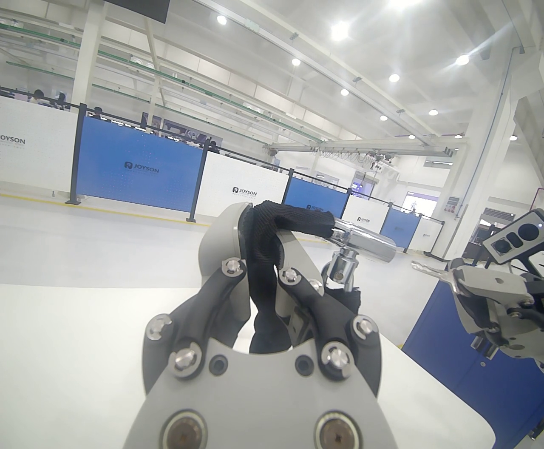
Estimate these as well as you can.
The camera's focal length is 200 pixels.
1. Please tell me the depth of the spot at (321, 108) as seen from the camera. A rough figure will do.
5.73 metres
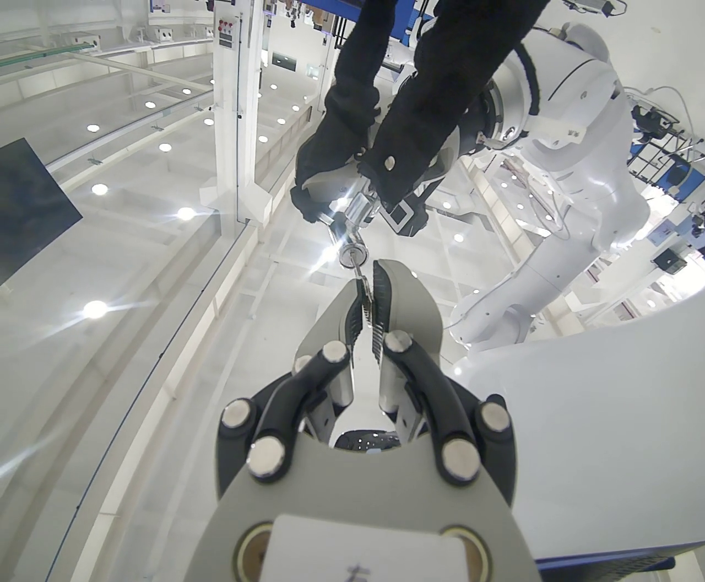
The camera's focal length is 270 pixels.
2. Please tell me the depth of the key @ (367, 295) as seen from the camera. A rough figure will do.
0.13 metres
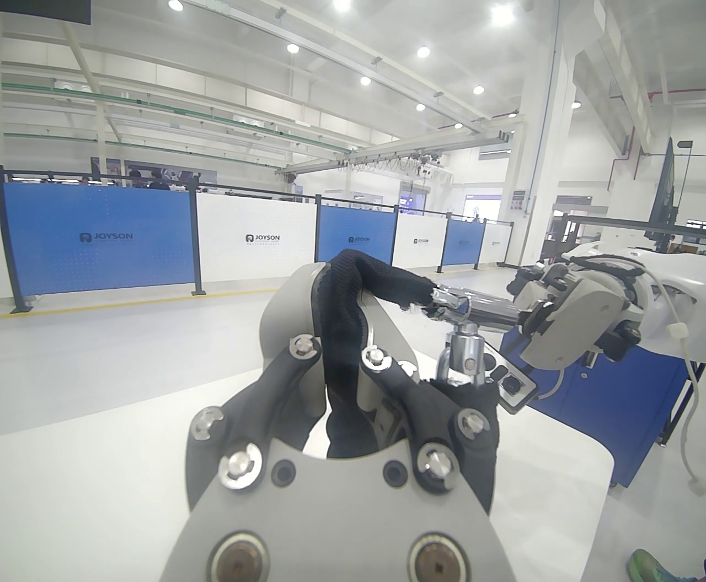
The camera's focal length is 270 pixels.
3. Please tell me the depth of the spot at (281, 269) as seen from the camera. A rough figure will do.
3.37 metres
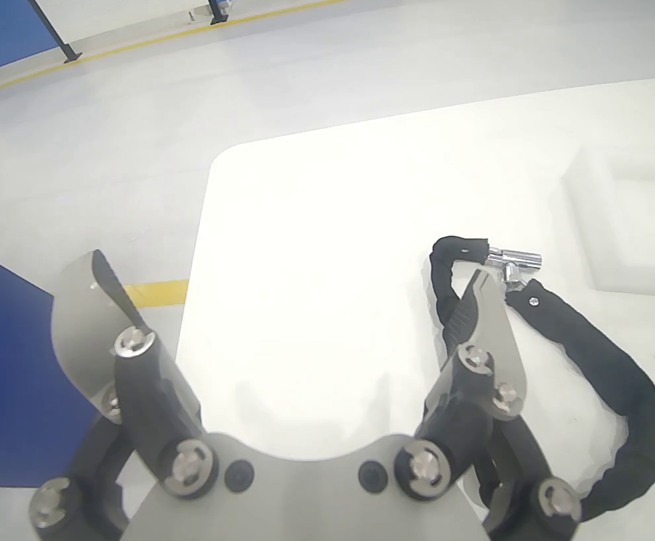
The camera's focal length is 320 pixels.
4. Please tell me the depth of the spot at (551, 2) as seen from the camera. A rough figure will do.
1.89 metres
